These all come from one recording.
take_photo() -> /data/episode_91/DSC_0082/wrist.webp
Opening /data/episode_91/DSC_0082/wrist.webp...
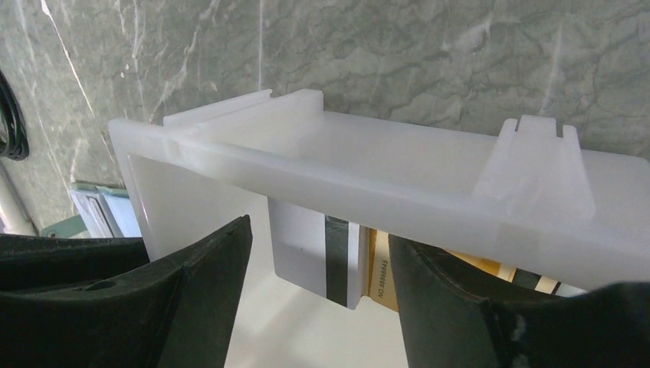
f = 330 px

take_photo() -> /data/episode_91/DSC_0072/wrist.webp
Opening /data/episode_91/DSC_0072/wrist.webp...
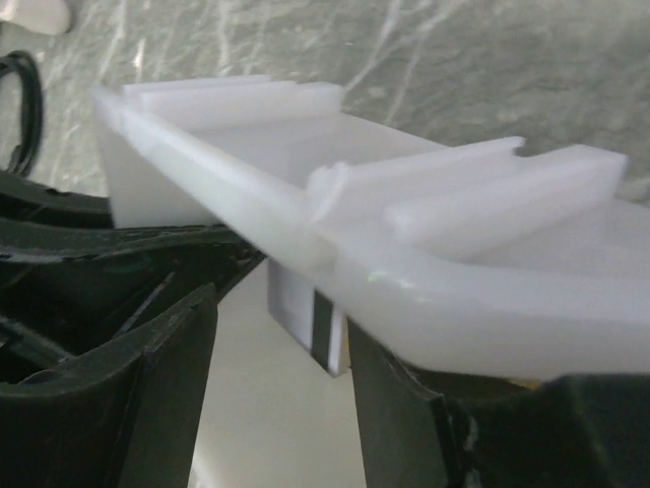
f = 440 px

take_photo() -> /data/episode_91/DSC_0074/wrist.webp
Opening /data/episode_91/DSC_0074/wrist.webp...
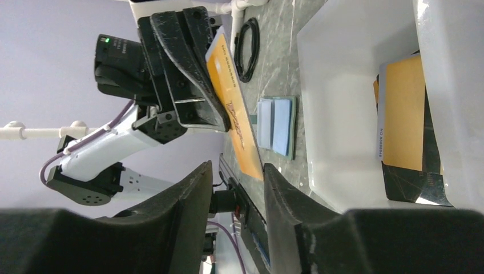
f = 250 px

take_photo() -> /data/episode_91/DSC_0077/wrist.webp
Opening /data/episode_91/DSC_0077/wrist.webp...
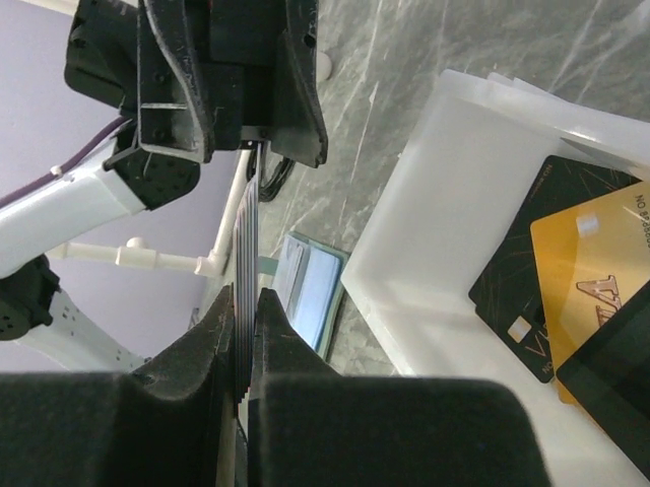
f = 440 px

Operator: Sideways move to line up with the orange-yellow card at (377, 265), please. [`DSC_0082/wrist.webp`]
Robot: 3 cm to the right.
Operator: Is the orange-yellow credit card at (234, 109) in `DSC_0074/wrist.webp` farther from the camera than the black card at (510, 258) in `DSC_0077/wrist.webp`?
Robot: No.
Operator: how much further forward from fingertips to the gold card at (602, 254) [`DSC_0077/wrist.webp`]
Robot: 3 cm.
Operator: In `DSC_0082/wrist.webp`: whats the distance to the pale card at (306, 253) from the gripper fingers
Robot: 2 cm.
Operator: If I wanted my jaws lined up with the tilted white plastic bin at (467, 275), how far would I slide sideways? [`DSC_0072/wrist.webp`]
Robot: 3 cm to the right.
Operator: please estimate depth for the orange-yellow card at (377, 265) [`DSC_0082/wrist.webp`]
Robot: 16 cm.
